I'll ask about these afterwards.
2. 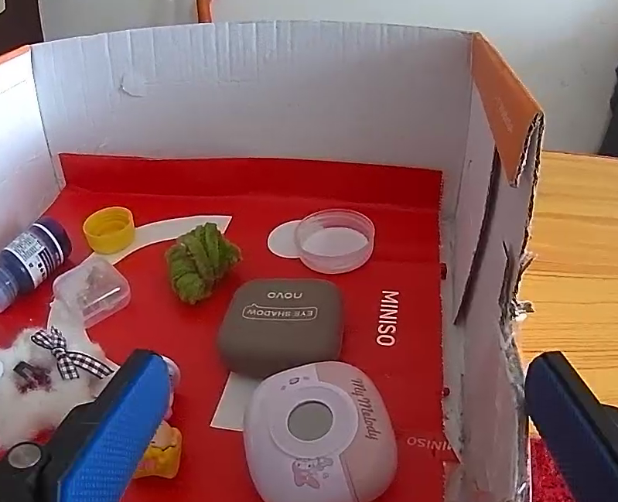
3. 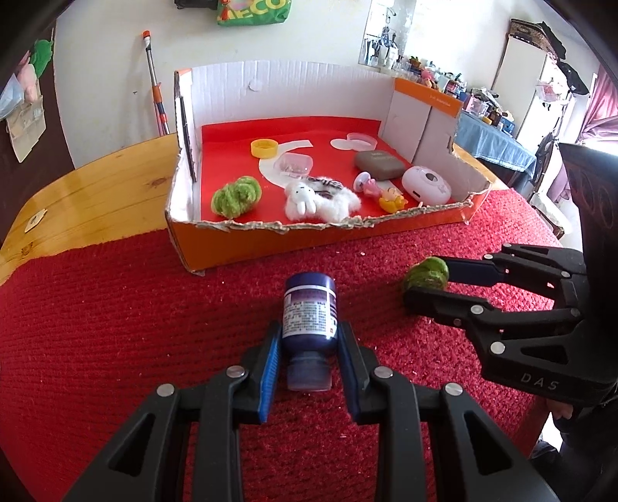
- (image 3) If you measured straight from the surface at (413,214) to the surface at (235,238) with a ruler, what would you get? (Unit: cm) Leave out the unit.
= 10.2
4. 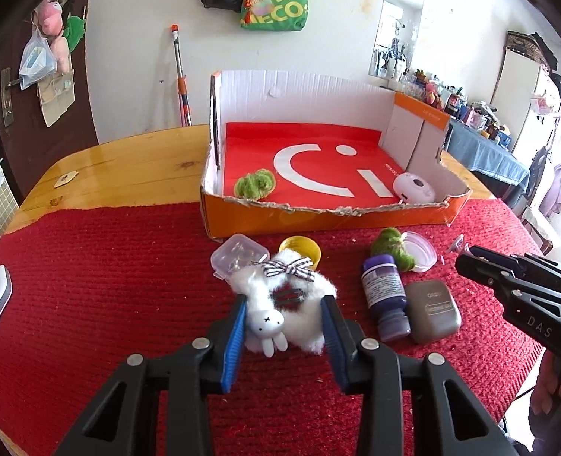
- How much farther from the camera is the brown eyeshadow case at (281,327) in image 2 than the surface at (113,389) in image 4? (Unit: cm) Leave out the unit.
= 12.7
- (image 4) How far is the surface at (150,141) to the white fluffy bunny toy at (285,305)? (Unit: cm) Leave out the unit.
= 35.7
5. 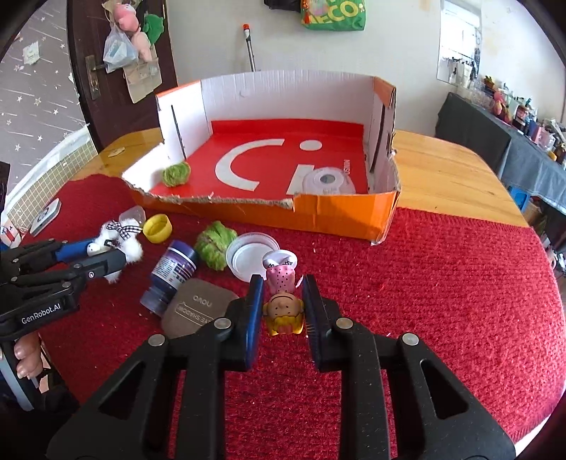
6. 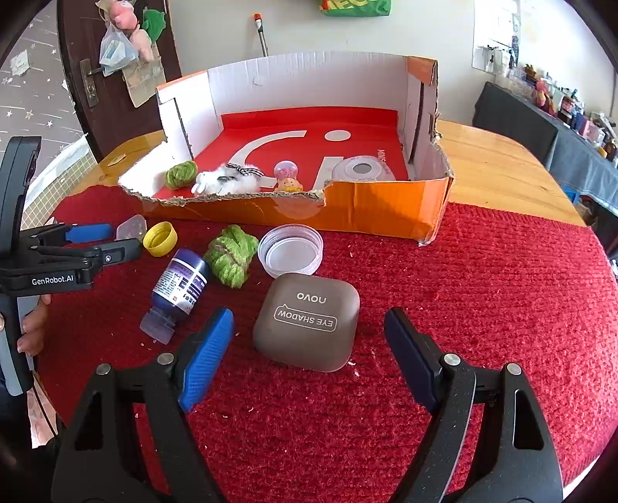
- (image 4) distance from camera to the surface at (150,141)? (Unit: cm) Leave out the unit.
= 32.1
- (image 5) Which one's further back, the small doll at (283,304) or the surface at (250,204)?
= surface at (250,204)
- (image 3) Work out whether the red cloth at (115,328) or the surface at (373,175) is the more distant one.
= surface at (373,175)
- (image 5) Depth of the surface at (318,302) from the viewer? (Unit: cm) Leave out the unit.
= 9.2
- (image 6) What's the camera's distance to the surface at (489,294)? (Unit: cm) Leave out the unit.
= 13.9
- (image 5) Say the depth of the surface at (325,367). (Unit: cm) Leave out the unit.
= 6.3
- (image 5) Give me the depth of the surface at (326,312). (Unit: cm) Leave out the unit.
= 8.5
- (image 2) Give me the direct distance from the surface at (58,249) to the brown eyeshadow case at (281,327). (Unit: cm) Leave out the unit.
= 12.9
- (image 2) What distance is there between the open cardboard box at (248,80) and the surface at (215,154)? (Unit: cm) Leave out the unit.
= 4.4
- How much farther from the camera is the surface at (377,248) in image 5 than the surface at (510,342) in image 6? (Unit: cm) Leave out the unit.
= 12.1
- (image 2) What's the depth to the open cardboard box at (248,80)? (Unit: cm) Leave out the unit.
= 22.1
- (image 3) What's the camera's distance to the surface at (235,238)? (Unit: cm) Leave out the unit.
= 12.0
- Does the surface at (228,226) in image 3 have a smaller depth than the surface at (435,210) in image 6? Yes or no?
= Yes.
